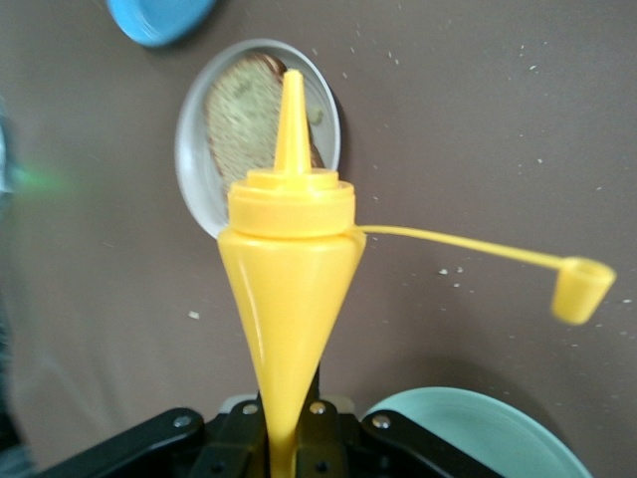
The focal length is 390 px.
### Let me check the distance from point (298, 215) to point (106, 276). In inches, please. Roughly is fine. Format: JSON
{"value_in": 21}

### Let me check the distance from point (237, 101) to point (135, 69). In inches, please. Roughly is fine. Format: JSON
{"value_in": 8}

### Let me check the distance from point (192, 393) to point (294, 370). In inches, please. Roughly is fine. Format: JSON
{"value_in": 16}

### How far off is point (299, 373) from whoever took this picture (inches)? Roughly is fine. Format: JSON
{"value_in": 4}

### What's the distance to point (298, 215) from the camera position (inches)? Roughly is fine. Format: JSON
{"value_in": 4}

